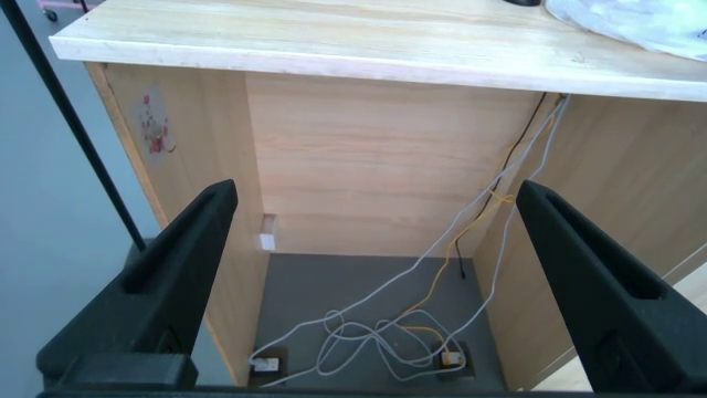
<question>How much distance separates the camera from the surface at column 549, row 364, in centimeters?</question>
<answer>It's 89.0 centimeters away.</answer>
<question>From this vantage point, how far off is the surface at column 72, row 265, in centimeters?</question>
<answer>121.0 centimeters or so.</answer>
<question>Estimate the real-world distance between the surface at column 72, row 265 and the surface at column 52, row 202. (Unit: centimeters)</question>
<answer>About 31.7 centimeters apart.</answer>
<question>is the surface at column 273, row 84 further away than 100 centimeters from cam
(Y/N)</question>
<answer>N</answer>
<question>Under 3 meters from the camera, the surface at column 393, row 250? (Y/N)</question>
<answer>Y</answer>
